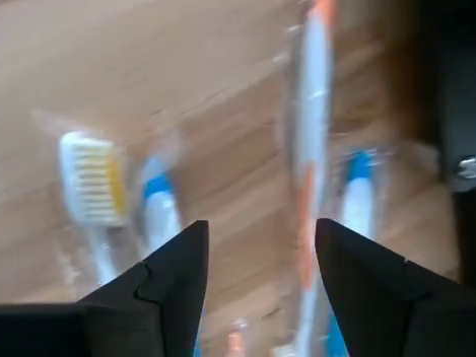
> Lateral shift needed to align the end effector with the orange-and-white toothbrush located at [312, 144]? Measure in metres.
Close to 0.020m to the right.
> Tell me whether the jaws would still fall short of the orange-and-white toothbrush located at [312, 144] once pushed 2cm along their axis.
Yep.
